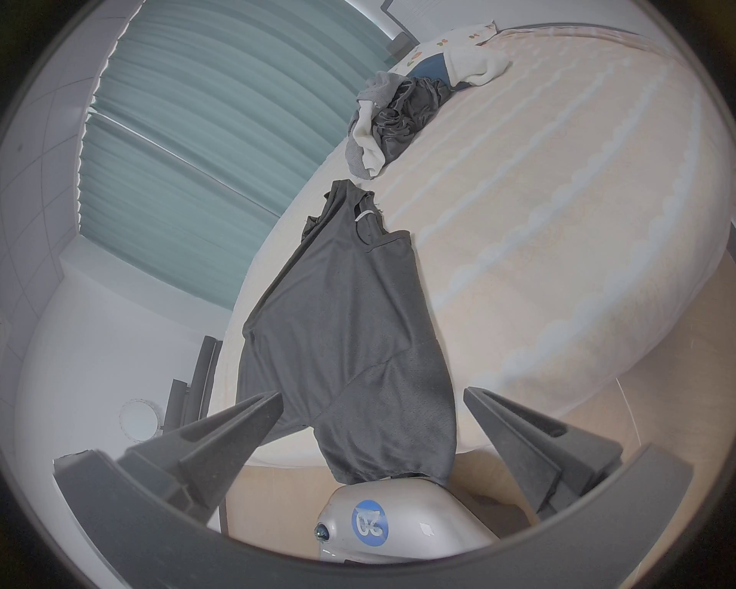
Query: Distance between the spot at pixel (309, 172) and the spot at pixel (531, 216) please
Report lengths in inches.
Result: ~68.4 in.
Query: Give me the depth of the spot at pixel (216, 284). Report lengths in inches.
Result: ~82.2 in.
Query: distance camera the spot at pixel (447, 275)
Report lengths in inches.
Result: ~6.6 in.
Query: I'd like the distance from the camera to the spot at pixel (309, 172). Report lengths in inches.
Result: ~57.1 in.
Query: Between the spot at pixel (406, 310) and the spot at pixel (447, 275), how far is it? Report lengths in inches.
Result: ~1.9 in.
